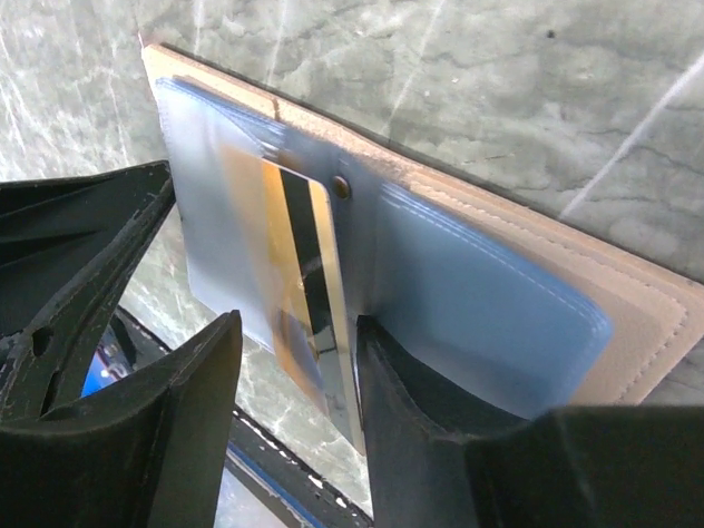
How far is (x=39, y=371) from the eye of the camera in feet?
0.43

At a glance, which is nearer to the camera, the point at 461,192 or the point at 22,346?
the point at 461,192

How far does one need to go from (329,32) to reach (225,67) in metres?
0.04

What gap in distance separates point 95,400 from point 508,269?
8.0 cm

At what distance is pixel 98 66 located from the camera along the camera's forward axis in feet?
0.59

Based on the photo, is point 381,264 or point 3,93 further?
point 3,93

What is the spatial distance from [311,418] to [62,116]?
19.5cm

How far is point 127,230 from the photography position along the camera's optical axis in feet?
0.53

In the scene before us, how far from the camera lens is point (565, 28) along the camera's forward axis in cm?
7.7

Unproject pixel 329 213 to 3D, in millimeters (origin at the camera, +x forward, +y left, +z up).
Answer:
(119, 6, 12)

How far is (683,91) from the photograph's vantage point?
72mm

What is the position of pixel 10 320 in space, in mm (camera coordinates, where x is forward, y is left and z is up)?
(141, 105, -17)

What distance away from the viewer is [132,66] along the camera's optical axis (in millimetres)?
164

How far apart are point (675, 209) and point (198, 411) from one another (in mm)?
93

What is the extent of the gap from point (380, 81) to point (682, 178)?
2.28 inches

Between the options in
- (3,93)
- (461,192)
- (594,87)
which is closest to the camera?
(594,87)

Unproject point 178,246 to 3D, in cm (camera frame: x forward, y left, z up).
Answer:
(22.5, 8.3, 0.8)

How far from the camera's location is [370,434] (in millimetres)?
111

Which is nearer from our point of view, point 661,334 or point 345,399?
point 661,334

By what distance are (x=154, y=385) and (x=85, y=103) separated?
0.17 m

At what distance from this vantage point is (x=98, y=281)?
0.15 metres

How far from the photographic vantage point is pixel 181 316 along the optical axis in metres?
0.28

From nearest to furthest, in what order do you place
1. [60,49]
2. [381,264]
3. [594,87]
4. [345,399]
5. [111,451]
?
[111,451] → [594,87] → [381,264] → [345,399] → [60,49]
